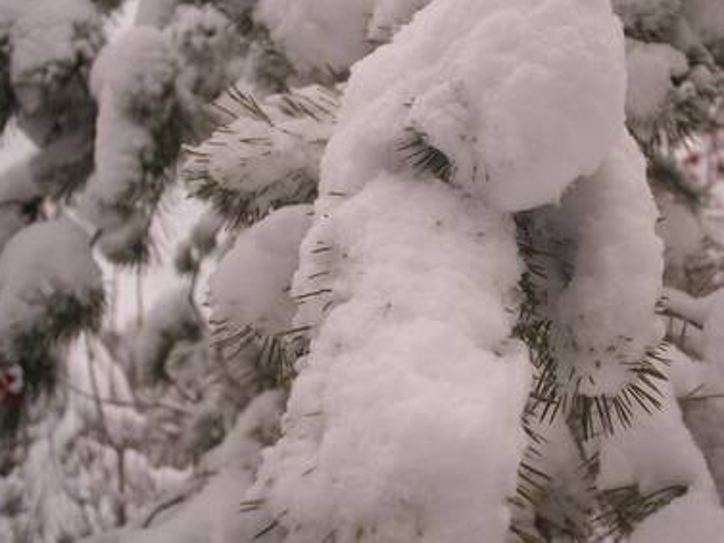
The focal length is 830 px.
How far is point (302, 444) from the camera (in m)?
0.447
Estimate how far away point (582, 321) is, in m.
0.559
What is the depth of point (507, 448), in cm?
42.9
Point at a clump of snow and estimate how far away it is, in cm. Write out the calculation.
Pixel: (609, 273)
Edge pixels: (600, 394), (623, 137)
Apparent span = √((623 - 600)² + (394 - 137)²) = 258 px
Physical span ≈ 17.4 cm
Distance = focal length × physical span / apparent span = 830 × 17.4 / 258 = 56.0 cm
